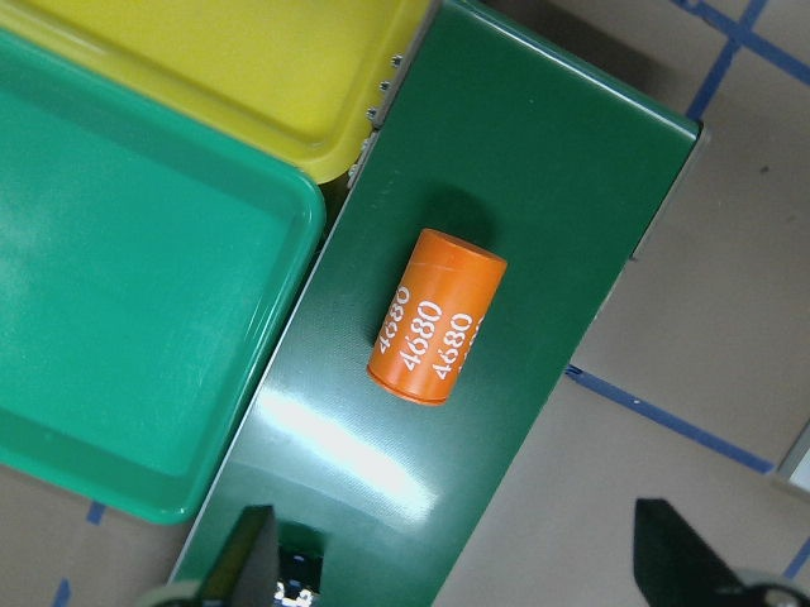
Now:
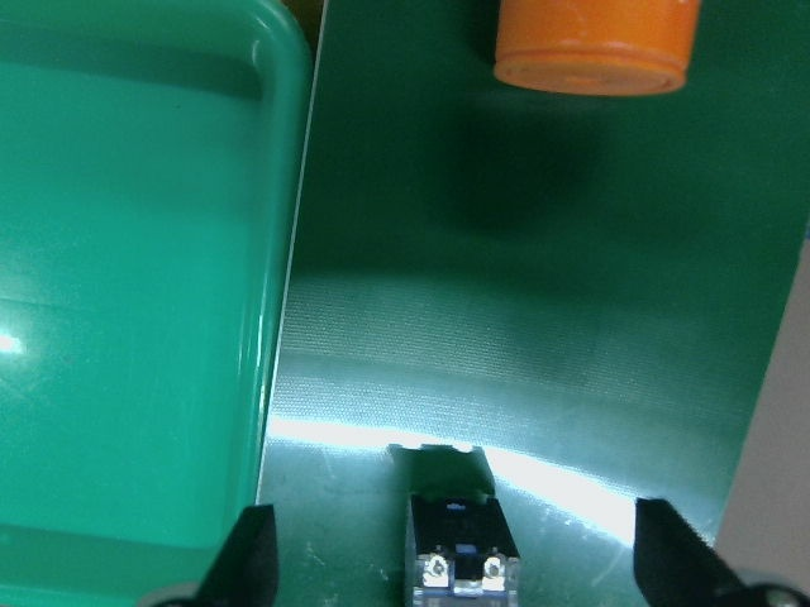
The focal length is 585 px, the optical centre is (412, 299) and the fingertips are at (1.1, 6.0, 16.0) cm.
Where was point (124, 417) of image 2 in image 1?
[149, 381]
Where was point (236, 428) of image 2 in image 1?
[217, 407]
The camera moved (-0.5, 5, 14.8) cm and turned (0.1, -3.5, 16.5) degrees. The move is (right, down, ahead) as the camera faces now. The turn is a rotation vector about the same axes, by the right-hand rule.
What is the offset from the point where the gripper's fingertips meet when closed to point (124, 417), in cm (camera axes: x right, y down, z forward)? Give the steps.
Same point in image 1: (149, 381)
Lens distortion: small
Corrected for the turn = (149, 381) rotated by (-0.1, 3.5, -16.5) degrees = (223, 445)
Disparity in x = 223 - 124 = 99 px
Pixels from centre = 223 - 412 = -189 px
Depth = (focal length · move right - pixels from centre · move ahead) / disparity = (585 · (-0.5) - (-189) · 14.8) / 99 = (-292.5 - (-2797.2)) / 99 = 2504.7 / 99 = 25.3 cm
Right of the camera = (x - centre x) · depth / focal length = (124 - 412) · 25.3 / 585 = -12.5 cm
Down from the camera = (y - centre y) · depth / focal length = (417 - 299) · 25.3 / 585 = 5.1 cm
Offset = (right, down, depth) - fingertips = (-12.5, 5.1, 25.3) - (1.1, 6.0, 16.0) = (-13.6, -0.9, 9.3) cm
Is that point where the fingertips would close? no
